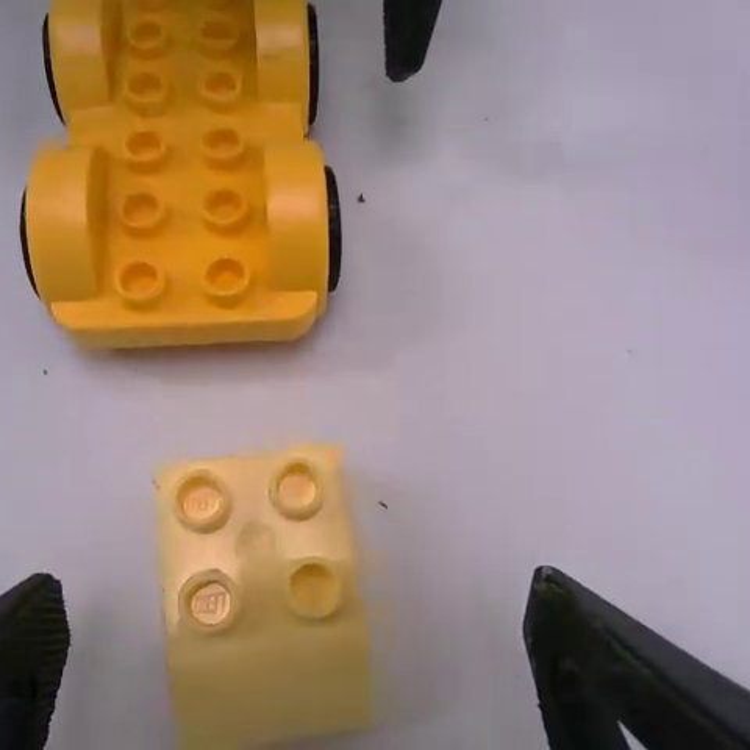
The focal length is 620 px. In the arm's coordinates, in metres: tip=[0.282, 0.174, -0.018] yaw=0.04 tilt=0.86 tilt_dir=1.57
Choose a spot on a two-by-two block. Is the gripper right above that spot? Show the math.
Two-by-two block: at (264, 600)
Spot straight below the gripper: (293, 607)
Offset right in the picture ~ -0.005 m
Offset up in the picture ~ 0.001 m
Picture right, in the arm's axes = (cos(yaw), sin(yaw)) = (cos(0.04), sin(0.04)) = (0.999, 0.040)
Picture up, in the arm's axes = (-sin(yaw), cos(yaw)) = (-0.040, 0.999)
Move = offset right * picture right + offset up * picture up = -0.005 * (0.999, 0.040) + 0.001 * (-0.040, 0.999) = (-0.005, 0.001) m
Goal = tip + move = (0.282, 0.174) + (-0.005, 0.001) = (0.277, 0.175) m
Length of the move = sqrt((-0.005)**2 + 0.001**2) = 0.005 m
Lined up (within 0.02 m)? 0.005 < 0.02, so yes
